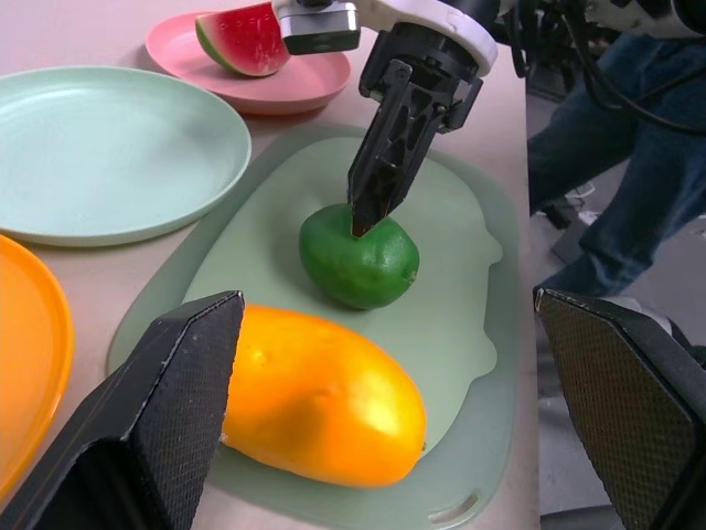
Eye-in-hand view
- What's the camera depth reading for the red watermelon wedge at [242, 40] in mm? Just the number.
= 344
- Compute the norm of the vector from the pink plate at [277, 88] to the red watermelon wedge at [242, 40]. In mm, please. Just the number.
= 45
- How far does the pink plate at [277, 88] lie from the point of view of this shot in mm? Just the number.
= 366
- Of the spot at [213, 271] and the spot at [75, 331], which one is farther from the camera?
= spot at [213, 271]
- How far back from the lens is the spot at [150, 309] in mm? Just the number.
= 198
- How far is the spot at [264, 299] from where the picture was taken in mm? Just the number.
= 212
- Depth of the spot at [292, 480] from the viewer in mm? Just the number.
= 160
